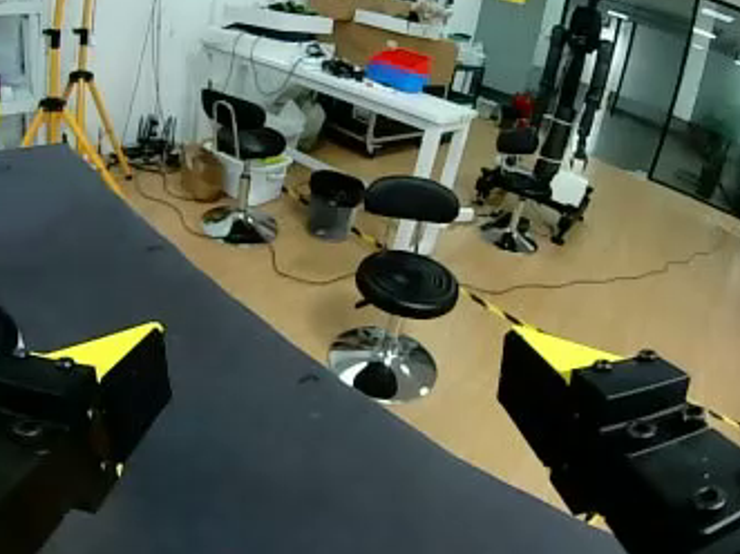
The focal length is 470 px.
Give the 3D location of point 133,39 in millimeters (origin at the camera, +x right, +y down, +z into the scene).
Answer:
(-1304, -1247, 2091)

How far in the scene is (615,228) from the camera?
319.0cm

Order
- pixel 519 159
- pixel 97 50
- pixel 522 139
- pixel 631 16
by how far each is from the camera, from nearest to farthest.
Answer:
1. pixel 97 50
2. pixel 522 139
3. pixel 519 159
4. pixel 631 16

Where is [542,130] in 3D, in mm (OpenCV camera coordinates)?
(1187, -944, 2941)

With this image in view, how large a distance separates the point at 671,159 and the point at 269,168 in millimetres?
4664

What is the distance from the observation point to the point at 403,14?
309.8 centimetres

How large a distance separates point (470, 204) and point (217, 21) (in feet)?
6.55

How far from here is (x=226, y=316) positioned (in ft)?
1.67

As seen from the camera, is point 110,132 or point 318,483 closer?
point 318,483

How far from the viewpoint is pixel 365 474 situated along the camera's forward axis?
38.0cm

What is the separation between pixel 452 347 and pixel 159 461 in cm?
154.0

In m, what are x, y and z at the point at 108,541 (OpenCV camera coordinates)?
(-0.176, 0.204, 0.263)

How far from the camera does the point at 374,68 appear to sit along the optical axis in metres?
2.00

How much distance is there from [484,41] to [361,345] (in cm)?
489.9

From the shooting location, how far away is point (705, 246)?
10.704 feet

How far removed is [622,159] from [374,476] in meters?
5.60

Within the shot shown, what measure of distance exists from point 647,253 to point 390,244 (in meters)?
1.93

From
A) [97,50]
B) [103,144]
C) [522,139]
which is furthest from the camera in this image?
[522,139]

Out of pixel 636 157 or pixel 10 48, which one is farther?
pixel 636 157

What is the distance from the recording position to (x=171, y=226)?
201.4 centimetres

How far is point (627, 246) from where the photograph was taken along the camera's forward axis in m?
2.95

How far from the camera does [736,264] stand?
306.2cm

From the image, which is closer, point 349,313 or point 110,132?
point 349,313
